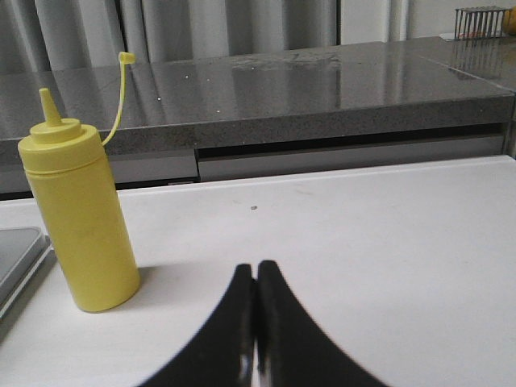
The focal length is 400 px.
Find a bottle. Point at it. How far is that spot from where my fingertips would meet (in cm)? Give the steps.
Where the fingertips would meet: pixel (265, 293), depth ≈ 11.7 cm
Bottle: pixel (67, 168), depth ≈ 30.7 cm
Forward = object depth - fingertip depth = 30.7 - 11.7 = 19.0 cm
Right of the fingertips ≈ -14.7 cm
Down from the fingertips ≈ -4.4 cm
Distance = √(forward² + right² + down²) = √(19.0² + (-14.7)² + (-4.4)²) = 24.4 cm
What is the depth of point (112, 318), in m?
0.363
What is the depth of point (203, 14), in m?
1.119
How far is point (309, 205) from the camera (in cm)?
51.4
